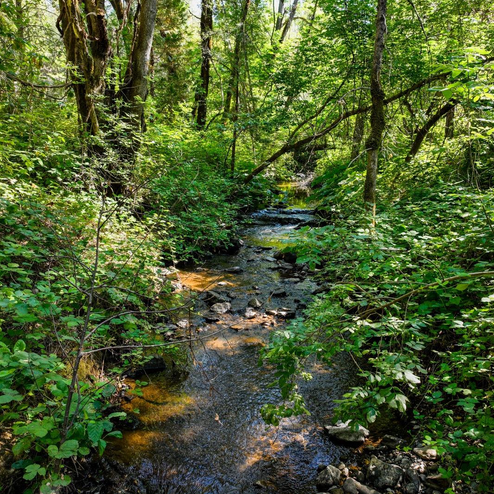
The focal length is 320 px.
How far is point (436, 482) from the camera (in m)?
2.863
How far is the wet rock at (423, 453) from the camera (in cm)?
316.4
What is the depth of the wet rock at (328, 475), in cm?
308.0
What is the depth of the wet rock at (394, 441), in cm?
342.0
